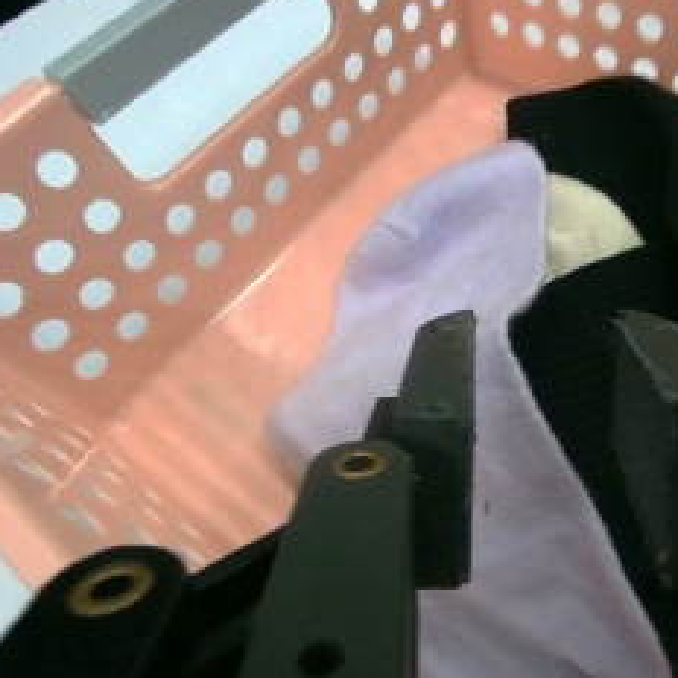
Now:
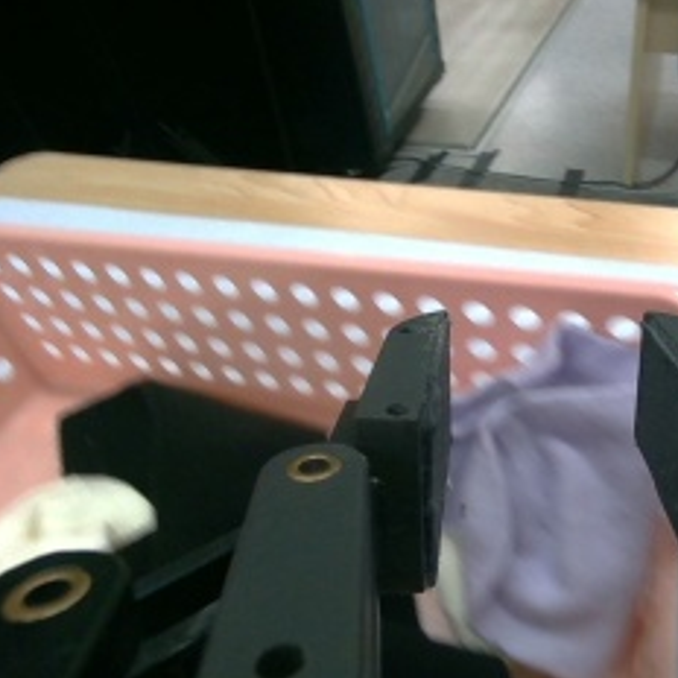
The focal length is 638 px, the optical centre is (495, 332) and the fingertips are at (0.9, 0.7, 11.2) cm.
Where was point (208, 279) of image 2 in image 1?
out of view
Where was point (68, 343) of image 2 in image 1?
[525, 16]
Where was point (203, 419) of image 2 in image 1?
out of view
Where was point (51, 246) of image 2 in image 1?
out of view
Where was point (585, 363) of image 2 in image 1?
out of view
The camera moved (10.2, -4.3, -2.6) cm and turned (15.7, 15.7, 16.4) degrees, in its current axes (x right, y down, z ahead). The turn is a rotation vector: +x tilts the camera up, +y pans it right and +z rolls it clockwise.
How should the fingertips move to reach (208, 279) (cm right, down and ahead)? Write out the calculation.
In image 1: out of view, so can't triangulate
Estimated depth ≈ 21.6 cm
Right of the camera = (x - centre x) · depth / focal length = (208 - 495) · 21.6 / 638 = -9.7 cm
Down from the camera = (y - centre y) · depth / focal length = (279 - 332) · 21.6 / 638 = -1.8 cm
From the fingertips = (right, down, depth) - fingertips = (-9.7, -1.8, 21.6) - (0.9, 0.7, 11.2) = (-10.6, -2.5, 10.4) cm
If I closed now, would that point be between the fingertips? no
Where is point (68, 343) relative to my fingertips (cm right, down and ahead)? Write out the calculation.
In image 1: (525, 16)
Lens distortion: small
Corrected for the turn = (525, 16) rotated by (-15.7, -15.7, -16.4) degrees = (291, 231)
Shift in x = 291 - 68 = 223 px
Pixels from centre = 291 - 495 = -204 px
Depth = (focal length · move right - pixels from centre · move ahead) / shift = (638 · 10.2 - (-204) · (-2.6)) / 223 = (6507.6 - 530.4) / 223 = 5977.2 / 223 = 26.8 cm
Right of the camera ≈ -18.1 cm
Down from the camera ≈ 0.5 cm
From the fingertips = (right, down, depth) - fingertips = (-18.1, 0.5, 26.8) - (0.9, 0.7, 11.2) = (-19.0, -0.2, 15.6) cm
If I closed now, would that point be between the fingertips? no
